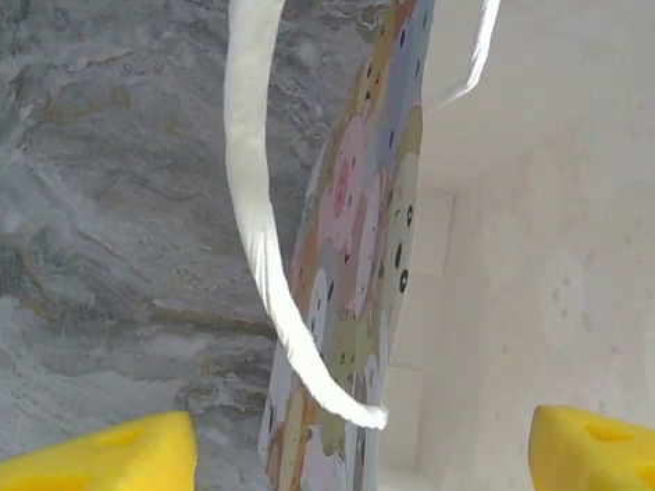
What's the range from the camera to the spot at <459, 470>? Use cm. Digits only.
32.6
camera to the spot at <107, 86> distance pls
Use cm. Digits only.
38.6
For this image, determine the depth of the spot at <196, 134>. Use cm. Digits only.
39.3
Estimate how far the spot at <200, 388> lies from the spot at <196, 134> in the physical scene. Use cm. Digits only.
17.7
